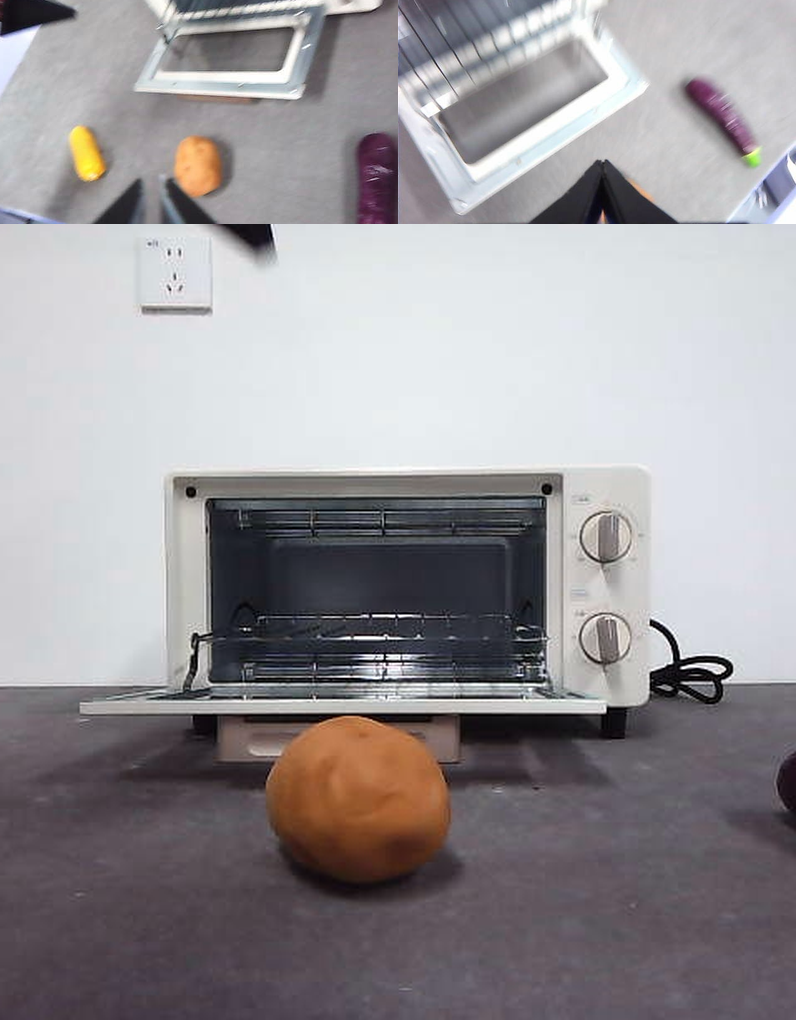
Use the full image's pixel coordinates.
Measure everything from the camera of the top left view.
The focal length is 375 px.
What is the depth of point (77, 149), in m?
0.68
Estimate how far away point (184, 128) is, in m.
0.62
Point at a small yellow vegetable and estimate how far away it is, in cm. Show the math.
Location: (86, 153)
Opposite edges: (72, 157), (99, 149)
Size in pixels = √((99 − 72)² + (157 − 149)²) = 28 px
Actual size ≈ 5.0 cm
Depth = focal length × actual size ÷ size in pixels = 375 × 5.0 ÷ 28 = 67.0 cm
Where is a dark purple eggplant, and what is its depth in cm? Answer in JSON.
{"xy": [375, 194], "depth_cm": 38.5}
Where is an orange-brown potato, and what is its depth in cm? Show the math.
Location: (198, 165)
Opposite edges: (198, 135), (198, 197)
Size in pixels = 197 − 135 = 62 px
Actual size ≈ 8.7 cm
Depth = focal length × actual size ÷ size in pixels = 375 × 8.7 ÷ 62 = 52.6 cm
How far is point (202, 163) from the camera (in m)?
0.50
